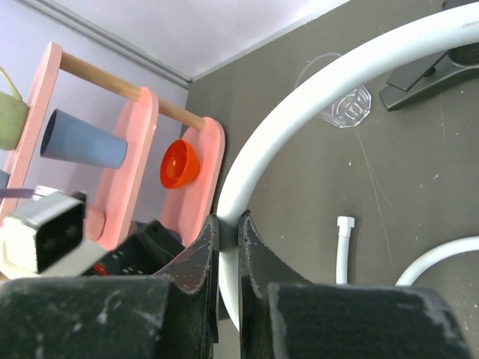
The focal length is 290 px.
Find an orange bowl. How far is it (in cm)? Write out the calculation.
Location: (180, 164)
Edges: (179, 139), (179, 188)
Apparent span = 188 - 139 = 49 px
True span ≈ 10.8 cm
Distance from the camera = focal length · true span / apparent span = 290 · 10.8 / 49 = 63.9 cm
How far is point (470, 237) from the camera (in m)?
0.306
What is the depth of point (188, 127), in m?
0.806
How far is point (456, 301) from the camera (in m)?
0.304
